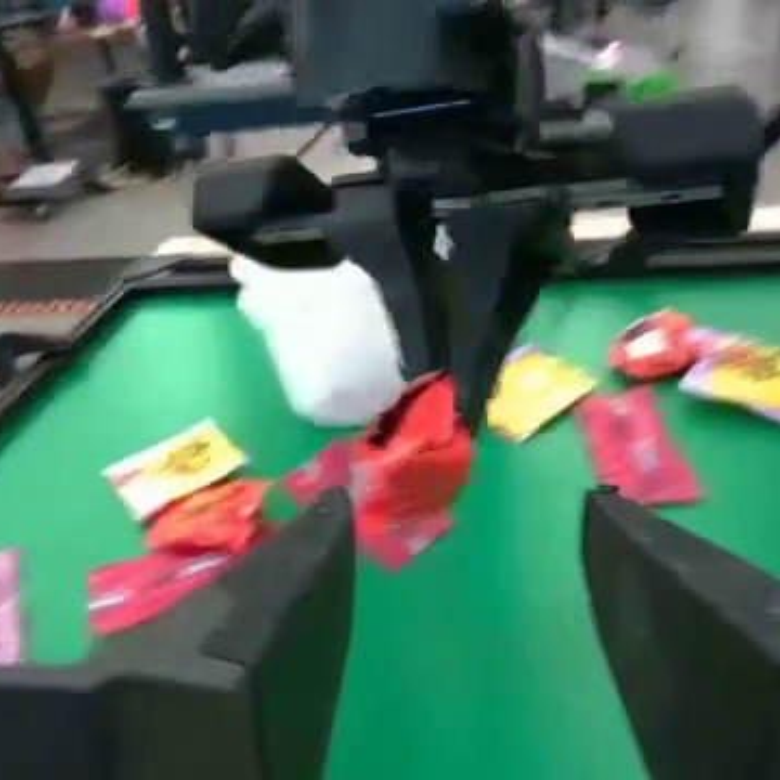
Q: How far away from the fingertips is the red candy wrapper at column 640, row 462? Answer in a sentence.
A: The gap between the jaw tips and the red candy wrapper at column 640, row 462 is about 35.4 cm.
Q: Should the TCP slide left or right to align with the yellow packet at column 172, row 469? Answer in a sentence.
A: To bring the tool in line with the yellow packet at column 172, row 469, nudge it left.
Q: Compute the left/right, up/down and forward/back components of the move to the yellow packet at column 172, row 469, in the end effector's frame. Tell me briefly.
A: You'd move 17.0 cm left, 15.2 cm down and 33.2 cm forward.
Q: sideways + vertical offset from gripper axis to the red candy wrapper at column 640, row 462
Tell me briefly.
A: Move 13.4 cm right and 13.2 cm down.
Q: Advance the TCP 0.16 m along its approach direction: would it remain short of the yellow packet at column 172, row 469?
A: Yes.
